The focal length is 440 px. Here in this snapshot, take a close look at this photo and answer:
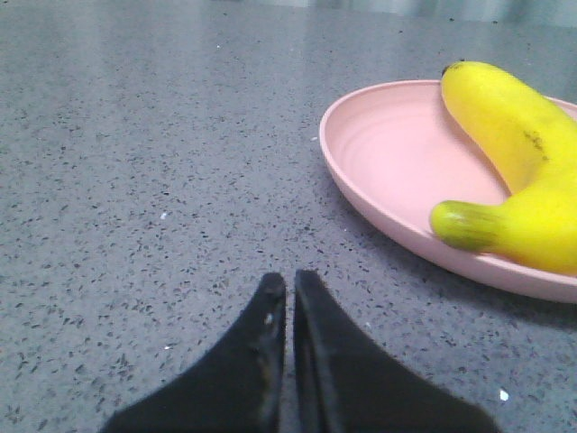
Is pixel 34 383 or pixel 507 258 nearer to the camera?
pixel 34 383

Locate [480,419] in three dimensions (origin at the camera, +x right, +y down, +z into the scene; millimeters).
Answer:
(25, 29, 58)

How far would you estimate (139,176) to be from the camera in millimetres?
237

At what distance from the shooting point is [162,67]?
37.7 cm

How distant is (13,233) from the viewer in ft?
0.632

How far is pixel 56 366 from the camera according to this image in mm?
143

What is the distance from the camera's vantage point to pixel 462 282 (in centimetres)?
19.2

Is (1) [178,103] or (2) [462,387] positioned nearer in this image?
(2) [462,387]

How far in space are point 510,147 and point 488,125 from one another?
0.024 metres

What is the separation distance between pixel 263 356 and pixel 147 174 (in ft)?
0.600

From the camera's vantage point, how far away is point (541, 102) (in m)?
0.240

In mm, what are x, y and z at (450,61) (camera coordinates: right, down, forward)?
(167, -142, 464)

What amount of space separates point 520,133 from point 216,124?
0.181 meters

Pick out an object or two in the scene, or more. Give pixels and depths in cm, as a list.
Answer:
- plate (388, 172): 25.6 cm
- banana (514, 145): 22.9 cm

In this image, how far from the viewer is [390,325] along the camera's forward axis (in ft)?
0.554

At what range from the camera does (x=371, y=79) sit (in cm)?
39.8

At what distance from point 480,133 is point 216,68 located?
23.1 centimetres

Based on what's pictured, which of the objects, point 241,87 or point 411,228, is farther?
point 241,87
